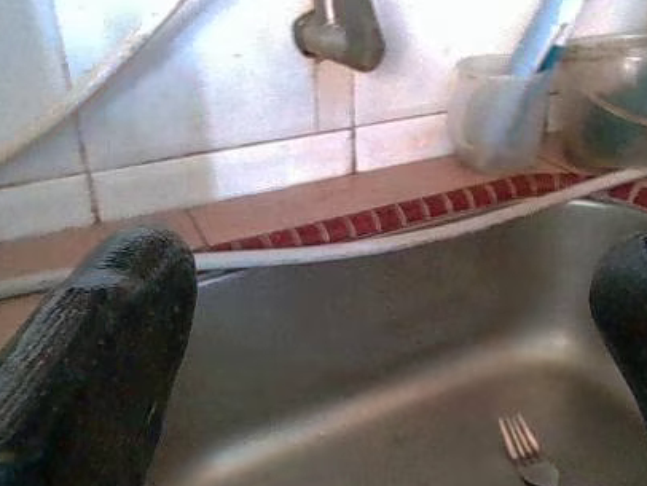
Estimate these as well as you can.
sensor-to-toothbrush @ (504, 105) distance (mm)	450
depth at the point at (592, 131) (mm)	456
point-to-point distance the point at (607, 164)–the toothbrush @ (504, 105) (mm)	91
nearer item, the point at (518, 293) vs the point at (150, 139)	point at (150, 139)
